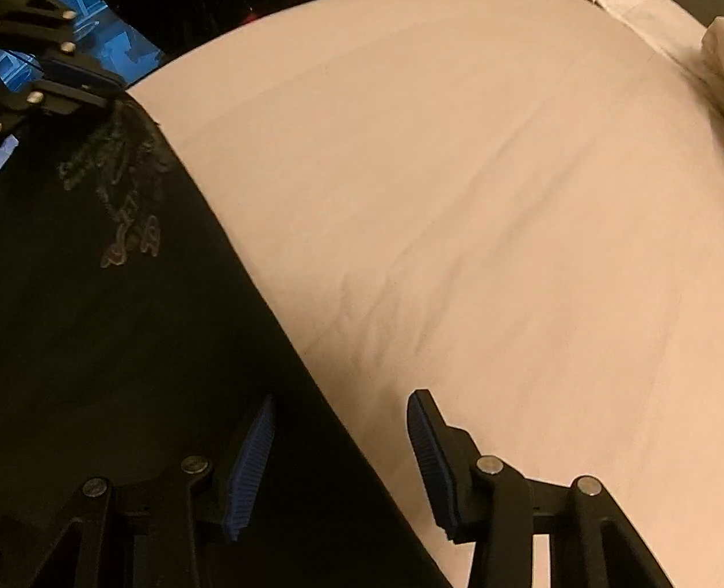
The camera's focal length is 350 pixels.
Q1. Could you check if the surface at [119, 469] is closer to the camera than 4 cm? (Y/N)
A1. N

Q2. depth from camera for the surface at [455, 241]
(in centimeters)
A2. approx. 16.7 cm

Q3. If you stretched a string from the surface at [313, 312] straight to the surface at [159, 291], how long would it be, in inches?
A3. approx. 2.6 in

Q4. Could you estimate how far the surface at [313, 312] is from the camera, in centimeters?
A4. approx. 14.8 cm

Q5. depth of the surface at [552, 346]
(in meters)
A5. approx. 0.150 m

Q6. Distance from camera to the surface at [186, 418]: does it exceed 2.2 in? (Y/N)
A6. Y

